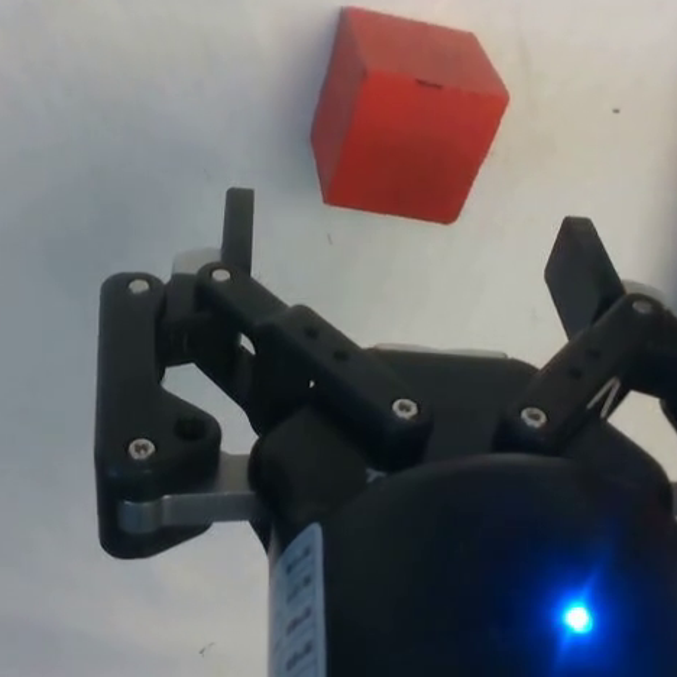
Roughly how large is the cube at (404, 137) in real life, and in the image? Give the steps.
True span ≈ 6.7 cm
Edge pixels: (388, 213), (430, 25)
Span in pixels = √((430 − 388)² + (213 − 25)²) = 193 px
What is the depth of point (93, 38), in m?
0.304
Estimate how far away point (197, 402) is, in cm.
42.1
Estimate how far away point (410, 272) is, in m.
0.382
